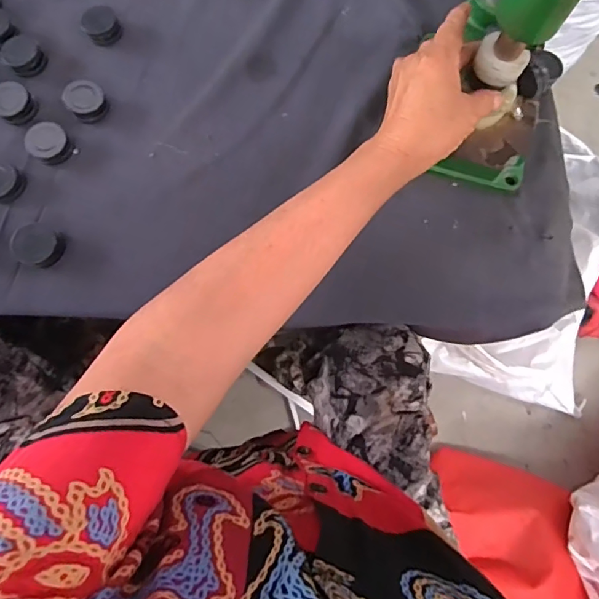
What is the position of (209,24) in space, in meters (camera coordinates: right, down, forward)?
(-0.090, -0.276, 0.455)

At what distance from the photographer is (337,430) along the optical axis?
1.537ft

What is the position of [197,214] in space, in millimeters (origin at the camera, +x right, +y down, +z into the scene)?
(-88, -76, 419)

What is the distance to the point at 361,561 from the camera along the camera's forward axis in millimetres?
333

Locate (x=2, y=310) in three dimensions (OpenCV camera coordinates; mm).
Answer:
(-239, 6, 408)

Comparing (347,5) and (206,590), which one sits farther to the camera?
(347,5)

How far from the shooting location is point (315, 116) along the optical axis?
17.08 inches

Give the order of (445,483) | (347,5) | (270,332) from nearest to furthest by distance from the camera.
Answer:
(270,332) < (347,5) < (445,483)

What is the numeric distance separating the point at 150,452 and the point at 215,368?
6.3 cm

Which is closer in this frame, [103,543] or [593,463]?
[103,543]

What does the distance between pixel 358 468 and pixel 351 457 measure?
1.4 cm

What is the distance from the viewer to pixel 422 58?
33.6 centimetres

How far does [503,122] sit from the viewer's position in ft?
1.337

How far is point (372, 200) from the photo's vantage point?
0.344m

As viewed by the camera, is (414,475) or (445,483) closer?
(414,475)

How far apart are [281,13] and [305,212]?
0.263 metres

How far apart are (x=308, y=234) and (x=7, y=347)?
0.991 ft

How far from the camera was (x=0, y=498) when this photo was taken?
0.748ft

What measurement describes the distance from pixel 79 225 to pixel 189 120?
0.132 metres

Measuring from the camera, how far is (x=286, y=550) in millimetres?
283

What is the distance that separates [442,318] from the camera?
16.62 inches

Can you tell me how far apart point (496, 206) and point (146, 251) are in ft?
1.016

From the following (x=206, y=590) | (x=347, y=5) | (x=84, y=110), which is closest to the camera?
(x=206, y=590)
